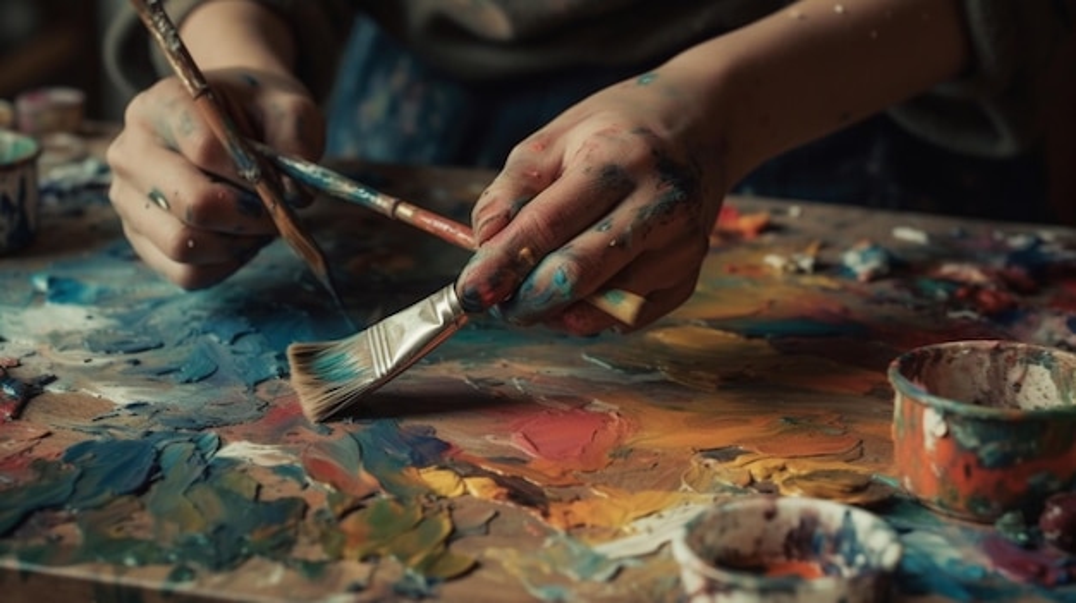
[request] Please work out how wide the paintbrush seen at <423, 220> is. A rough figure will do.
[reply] 8 mm
